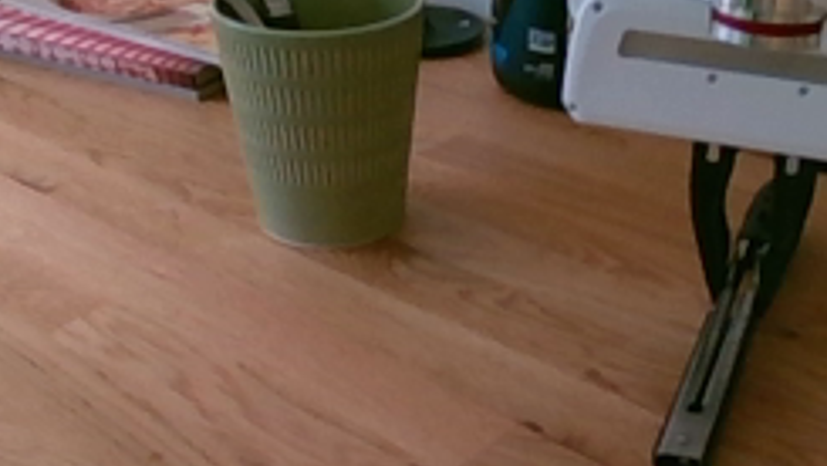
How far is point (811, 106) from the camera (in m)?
0.637
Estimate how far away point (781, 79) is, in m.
0.637
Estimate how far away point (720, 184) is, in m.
0.681
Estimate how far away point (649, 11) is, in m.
0.645
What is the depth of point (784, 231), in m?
0.680
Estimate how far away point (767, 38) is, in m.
0.617
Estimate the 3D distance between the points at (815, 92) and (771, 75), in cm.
2.2
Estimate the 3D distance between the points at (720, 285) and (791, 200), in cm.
6.6
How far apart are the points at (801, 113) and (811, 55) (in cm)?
2.8
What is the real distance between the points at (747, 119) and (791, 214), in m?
0.057
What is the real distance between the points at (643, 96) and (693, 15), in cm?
5.0
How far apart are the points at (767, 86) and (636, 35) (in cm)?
7.0
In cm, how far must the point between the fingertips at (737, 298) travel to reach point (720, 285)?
1.4
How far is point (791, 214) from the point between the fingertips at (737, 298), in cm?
6.5
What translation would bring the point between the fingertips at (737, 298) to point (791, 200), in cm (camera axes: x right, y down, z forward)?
1.8, -4.9, -4.9
